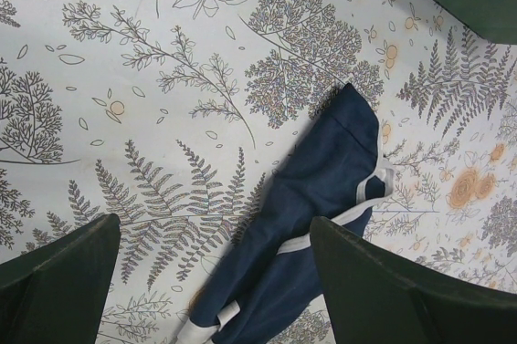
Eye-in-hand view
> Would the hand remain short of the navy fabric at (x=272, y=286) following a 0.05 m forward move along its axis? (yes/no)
no
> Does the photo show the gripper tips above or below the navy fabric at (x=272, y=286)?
above
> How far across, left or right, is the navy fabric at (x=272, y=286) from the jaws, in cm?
4 to the right
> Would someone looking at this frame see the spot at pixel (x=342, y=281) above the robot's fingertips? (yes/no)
no
